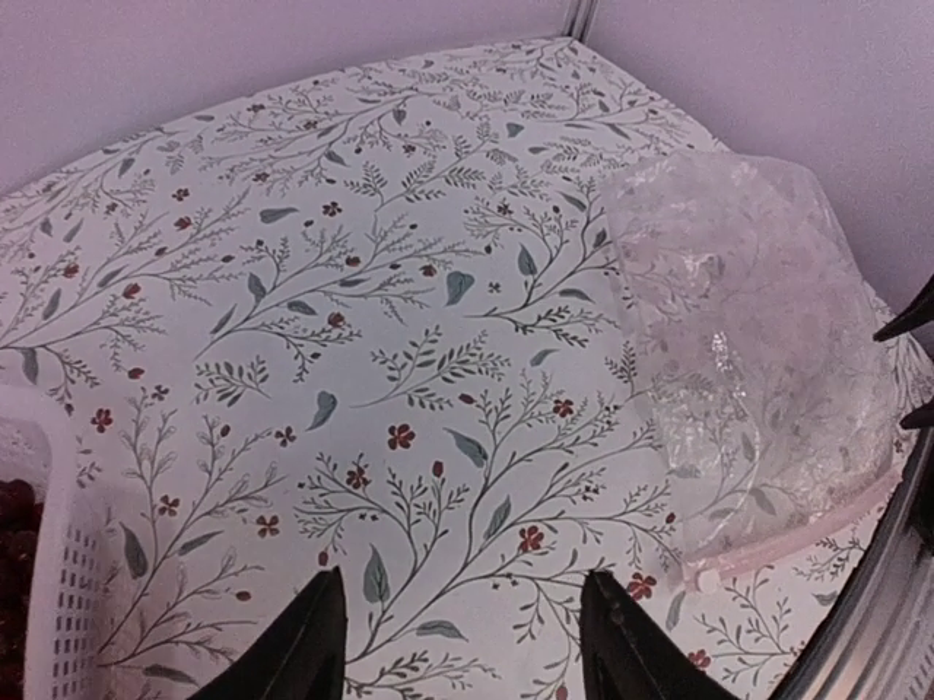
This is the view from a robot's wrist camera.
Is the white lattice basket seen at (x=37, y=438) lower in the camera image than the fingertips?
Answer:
No.
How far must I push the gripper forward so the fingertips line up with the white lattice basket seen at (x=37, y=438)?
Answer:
64 mm in the pointing direction.
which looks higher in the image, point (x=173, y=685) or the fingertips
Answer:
In the image, the fingertips appear higher than point (x=173, y=685).
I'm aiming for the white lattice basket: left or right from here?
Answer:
Should be left.
